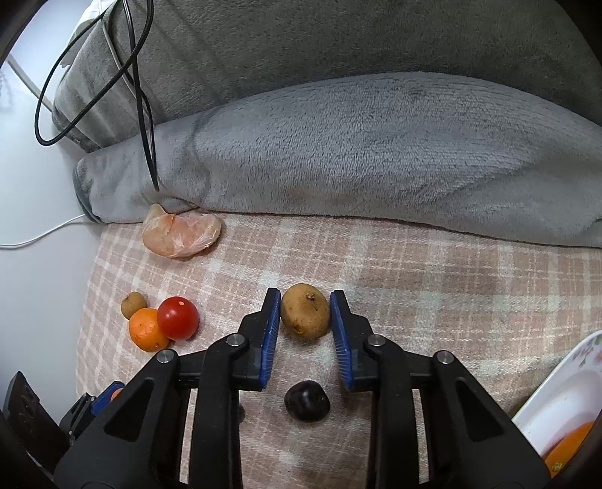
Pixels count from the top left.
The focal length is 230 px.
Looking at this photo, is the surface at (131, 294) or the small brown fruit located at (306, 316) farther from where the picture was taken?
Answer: the surface at (131, 294)
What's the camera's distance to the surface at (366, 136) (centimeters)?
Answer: 10.0 centimeters
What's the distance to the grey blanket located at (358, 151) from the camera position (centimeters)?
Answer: 10.3 centimeters
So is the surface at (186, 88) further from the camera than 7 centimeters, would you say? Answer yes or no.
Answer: yes
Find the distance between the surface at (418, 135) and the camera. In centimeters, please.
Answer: 9.2 centimeters
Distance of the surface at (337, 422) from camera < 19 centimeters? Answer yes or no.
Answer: yes
